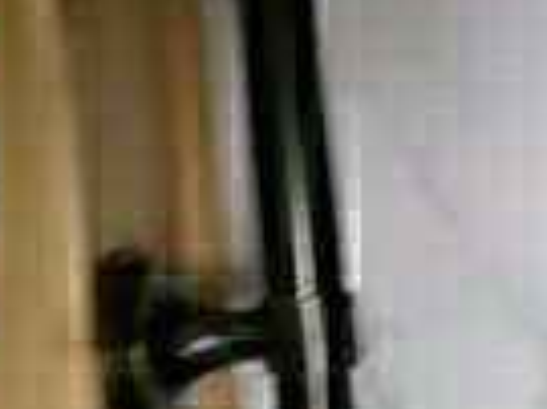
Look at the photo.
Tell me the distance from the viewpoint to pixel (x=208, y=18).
40.4 cm
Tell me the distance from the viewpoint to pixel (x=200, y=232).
39.3 cm
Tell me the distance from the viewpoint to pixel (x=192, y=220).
38.9 cm
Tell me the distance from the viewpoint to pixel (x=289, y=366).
31.4 cm
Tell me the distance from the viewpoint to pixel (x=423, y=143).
39.7 cm
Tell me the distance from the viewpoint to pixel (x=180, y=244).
37.8 cm
